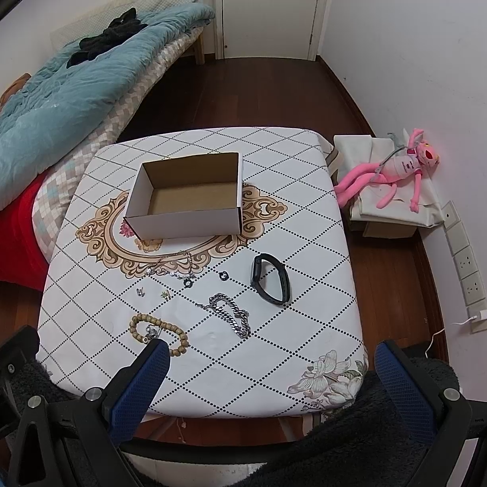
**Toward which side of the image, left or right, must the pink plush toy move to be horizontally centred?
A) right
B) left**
B) left

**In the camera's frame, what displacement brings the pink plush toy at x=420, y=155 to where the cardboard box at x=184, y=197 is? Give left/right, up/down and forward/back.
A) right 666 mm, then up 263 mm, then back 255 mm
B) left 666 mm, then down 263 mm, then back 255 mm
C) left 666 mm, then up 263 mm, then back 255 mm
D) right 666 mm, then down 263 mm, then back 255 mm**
B) left 666 mm, then down 263 mm, then back 255 mm

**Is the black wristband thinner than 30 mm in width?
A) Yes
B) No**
B) No

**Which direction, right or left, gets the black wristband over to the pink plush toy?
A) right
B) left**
A) right

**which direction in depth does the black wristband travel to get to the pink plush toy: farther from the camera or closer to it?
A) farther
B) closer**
A) farther

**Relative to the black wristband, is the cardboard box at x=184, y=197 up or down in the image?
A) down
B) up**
B) up

